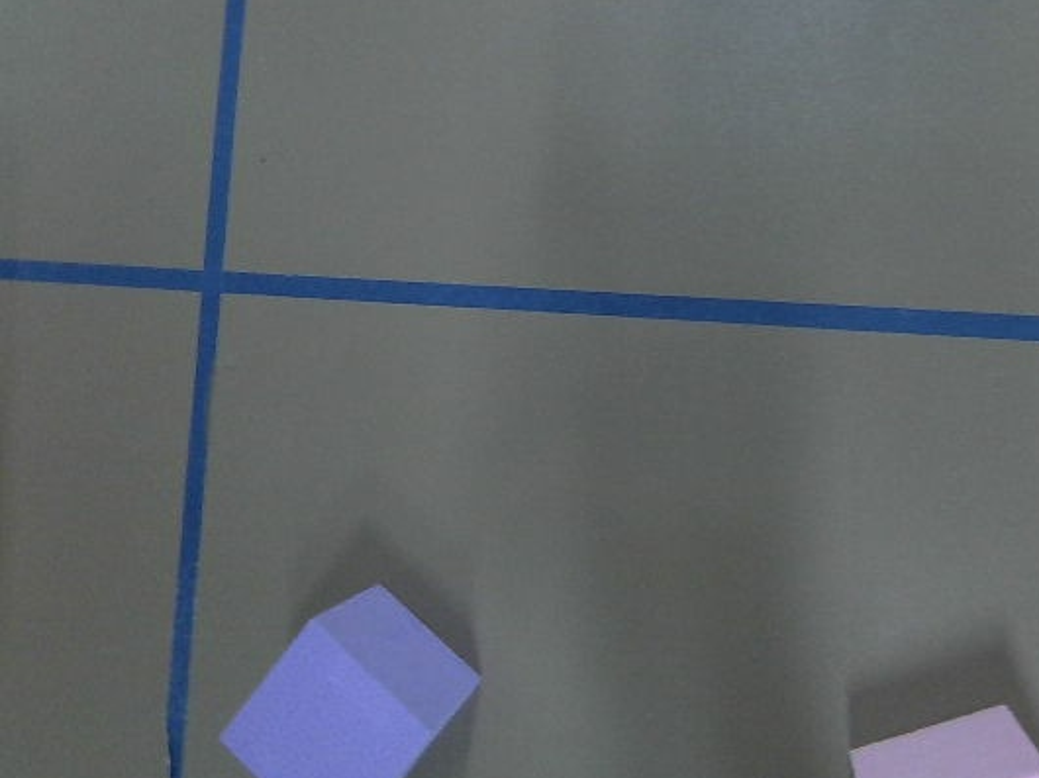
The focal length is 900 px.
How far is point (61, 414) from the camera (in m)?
0.434
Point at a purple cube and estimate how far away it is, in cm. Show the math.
Location: (342, 718)
Edge pixels: (284, 655), (412, 761)
Apparent span = sqrt((412 - 284)^2 + (761 - 655)^2) = 166 px
Physical span ≈ 6.5 cm
Distance from the camera = focal length * physical span / apparent span = 900 * 6.5 / 166 = 35.2 cm
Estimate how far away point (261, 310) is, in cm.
42.0
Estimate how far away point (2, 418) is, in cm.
43.9
